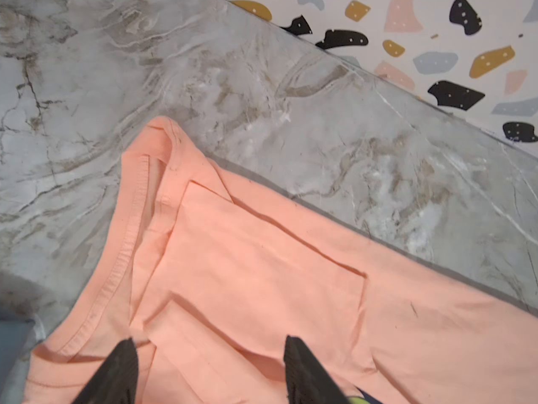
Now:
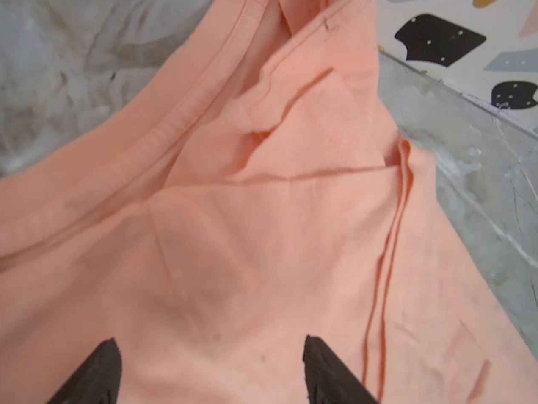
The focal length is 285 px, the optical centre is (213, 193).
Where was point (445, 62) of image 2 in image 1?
[464, 108]
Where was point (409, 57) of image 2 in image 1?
[439, 104]
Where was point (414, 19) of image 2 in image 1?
[437, 83]
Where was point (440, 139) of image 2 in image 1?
[453, 148]
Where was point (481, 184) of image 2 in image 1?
[485, 179]
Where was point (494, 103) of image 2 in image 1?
[508, 137]
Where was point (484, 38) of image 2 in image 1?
[483, 95]
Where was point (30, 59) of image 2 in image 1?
[257, 90]
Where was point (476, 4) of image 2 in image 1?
[471, 76]
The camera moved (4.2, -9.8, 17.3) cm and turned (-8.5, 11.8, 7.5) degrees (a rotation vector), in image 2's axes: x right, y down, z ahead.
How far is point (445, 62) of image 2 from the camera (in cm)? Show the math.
Same point in image 1: (464, 108)
Lens distortion: small, but non-square pixels can throw off triangulation
Estimated depth ≈ 21.2 cm
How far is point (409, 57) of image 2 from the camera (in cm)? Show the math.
Same point in image 1: (439, 104)
Lens distortion: small, but non-square pixels can throw off triangulation
Estimated depth ≈ 21.4 cm
